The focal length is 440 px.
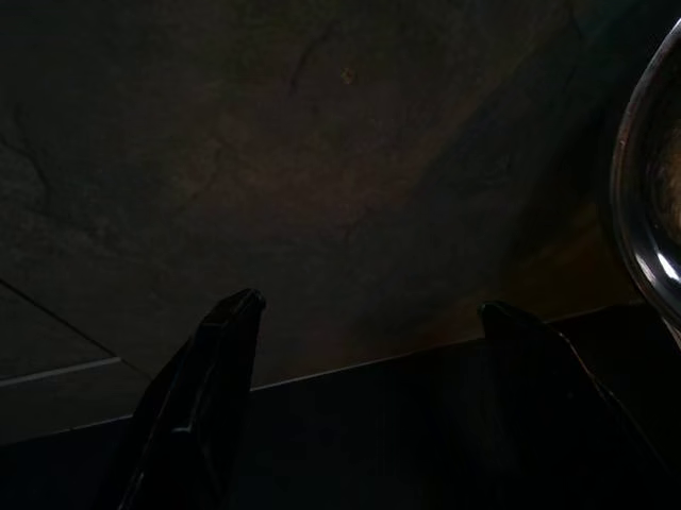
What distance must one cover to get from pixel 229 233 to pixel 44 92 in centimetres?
11.9

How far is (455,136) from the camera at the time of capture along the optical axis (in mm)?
238

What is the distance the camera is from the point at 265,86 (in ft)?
0.622

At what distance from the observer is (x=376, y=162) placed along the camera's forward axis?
9.52 inches

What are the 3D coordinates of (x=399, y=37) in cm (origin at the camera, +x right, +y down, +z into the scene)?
(2.4, -9.2, 18.4)

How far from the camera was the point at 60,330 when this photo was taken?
33.3cm

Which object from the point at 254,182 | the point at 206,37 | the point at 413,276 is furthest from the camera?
the point at 413,276

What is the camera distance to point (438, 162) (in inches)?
9.97

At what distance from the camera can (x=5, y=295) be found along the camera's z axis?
0.281 m

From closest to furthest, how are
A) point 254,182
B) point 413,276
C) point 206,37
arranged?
point 206,37
point 254,182
point 413,276

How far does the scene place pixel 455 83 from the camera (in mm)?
208

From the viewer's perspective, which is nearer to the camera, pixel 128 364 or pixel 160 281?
pixel 160 281

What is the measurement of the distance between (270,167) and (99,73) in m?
0.086

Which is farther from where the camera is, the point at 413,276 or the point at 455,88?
the point at 413,276

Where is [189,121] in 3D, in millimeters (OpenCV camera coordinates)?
(-70, -60, 196)

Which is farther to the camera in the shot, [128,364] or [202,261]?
[128,364]

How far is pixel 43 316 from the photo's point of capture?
309 millimetres

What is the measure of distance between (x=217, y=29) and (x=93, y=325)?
0.266m

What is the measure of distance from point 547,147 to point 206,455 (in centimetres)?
25.6

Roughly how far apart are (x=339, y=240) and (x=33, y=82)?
0.616ft

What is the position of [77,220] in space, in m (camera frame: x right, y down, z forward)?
(-0.145, -0.018, 0.235)

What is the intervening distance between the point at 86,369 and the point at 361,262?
284mm

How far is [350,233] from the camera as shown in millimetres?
297
